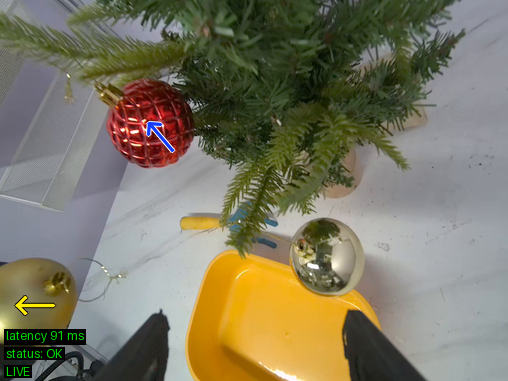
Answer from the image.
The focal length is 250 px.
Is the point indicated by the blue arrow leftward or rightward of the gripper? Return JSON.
{"value": "left"}
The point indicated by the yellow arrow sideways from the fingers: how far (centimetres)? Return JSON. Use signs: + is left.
{"left_cm": 14.8}
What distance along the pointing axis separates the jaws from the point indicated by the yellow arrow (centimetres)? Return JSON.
{"value_cm": 4.5}
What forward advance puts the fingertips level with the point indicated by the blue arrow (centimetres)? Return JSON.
{"value_cm": 9.6}
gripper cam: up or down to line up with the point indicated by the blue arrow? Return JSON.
{"value": "up"}
